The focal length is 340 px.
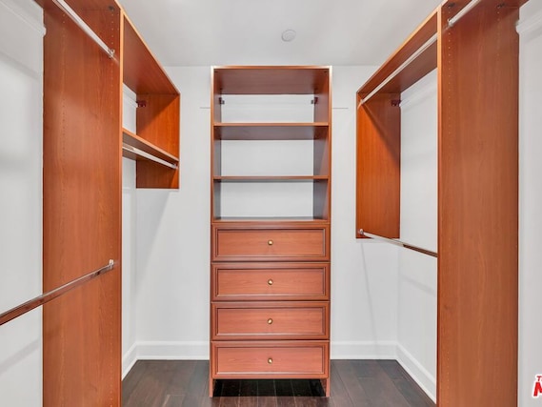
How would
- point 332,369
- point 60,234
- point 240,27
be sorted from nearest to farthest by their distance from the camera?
point 60,234 → point 240,27 → point 332,369

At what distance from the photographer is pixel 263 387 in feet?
7.20

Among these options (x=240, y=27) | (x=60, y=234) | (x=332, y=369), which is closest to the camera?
(x=60, y=234)

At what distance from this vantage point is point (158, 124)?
2.46m

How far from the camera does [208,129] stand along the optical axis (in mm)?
2568

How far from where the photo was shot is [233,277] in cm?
206

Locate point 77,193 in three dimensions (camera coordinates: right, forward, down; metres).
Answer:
(-0.77, 1.37, -0.04)

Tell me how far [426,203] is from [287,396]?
57.7 inches

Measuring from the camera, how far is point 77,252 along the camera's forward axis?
4.52ft

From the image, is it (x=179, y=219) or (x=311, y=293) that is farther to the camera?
(x=179, y=219)

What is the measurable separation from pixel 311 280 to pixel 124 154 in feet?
4.44

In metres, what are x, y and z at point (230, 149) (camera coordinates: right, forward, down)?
(-0.31, 2.58, -0.41)

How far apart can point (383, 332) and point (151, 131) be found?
89.9 inches

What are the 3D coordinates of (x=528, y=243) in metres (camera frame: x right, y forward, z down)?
(1.06, 1.39, 0.16)

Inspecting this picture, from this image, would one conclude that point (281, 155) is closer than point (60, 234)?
No

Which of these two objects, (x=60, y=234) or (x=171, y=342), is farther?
(x=171, y=342)

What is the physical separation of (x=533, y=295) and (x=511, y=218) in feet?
1.04

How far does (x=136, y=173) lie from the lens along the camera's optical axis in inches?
97.8

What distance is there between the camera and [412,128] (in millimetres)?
2282

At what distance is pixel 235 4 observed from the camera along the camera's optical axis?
69.1 inches

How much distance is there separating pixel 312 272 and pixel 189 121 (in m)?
1.44

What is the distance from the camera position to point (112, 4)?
52.1 inches

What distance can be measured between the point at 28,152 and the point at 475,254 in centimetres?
181
